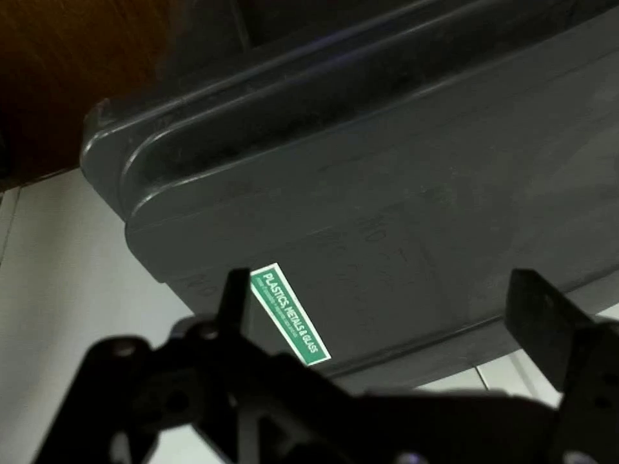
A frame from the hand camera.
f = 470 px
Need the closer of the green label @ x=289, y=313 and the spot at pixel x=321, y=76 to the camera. the spot at pixel x=321, y=76
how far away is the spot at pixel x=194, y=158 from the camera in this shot 32.0 centimetres
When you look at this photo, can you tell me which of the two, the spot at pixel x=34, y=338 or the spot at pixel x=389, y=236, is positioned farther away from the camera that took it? the spot at pixel x=34, y=338
